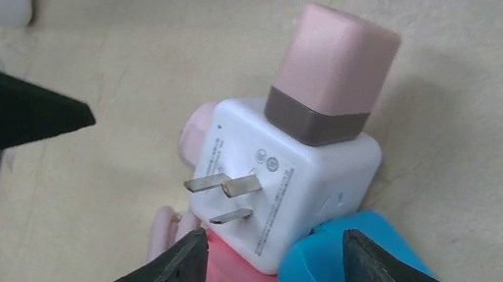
Question: If someone viewed this photo upside down, would the pink charger block located at (333, 72) look higher than the socket to them? Answer in JSON.
Answer: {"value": "no"}

Question: To centre the pink charger block located at (333, 72) in the next shot, should the wrist yaw right or left? Answer in JSON.
Answer: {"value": "right"}

Question: For someone being photographed and looking back at this camera, is the pink charger block located at (333, 72) on their left or right? Answer in JSON.
Answer: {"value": "left"}

Question: If a scanner read this picture from top to bottom, which of the pink charger block located at (333, 72) or the socket would get scanned last? Answer in JSON.
Answer: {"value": "the socket"}

